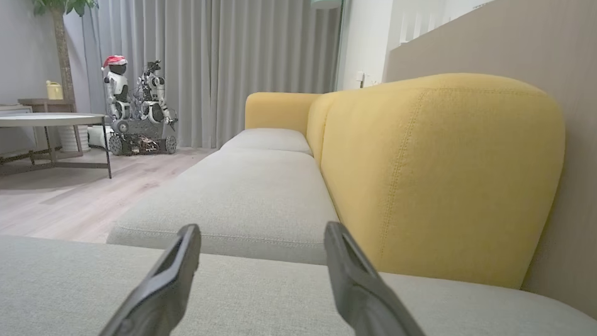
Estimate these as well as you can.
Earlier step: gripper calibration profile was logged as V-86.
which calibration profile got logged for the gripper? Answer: V-86
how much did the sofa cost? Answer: Can't tell from the photo.
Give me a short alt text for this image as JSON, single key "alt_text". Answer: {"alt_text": "Gripper view along a grey and yellow sofa in a room with robots by grey curtains"}
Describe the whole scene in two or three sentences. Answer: A long sofa with grey seat cushions and a yellow back runs away from the camera, with two dark gripper fingers in the foreground. On the left there's a light-topped table on a pale wood-look floor. Black and white robots stand in front of grey curtains at the back, one wearing a red and white Santa hat.
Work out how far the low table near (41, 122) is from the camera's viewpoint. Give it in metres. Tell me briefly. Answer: The low table near (41, 122) appears at a camera distance of 1.80m.
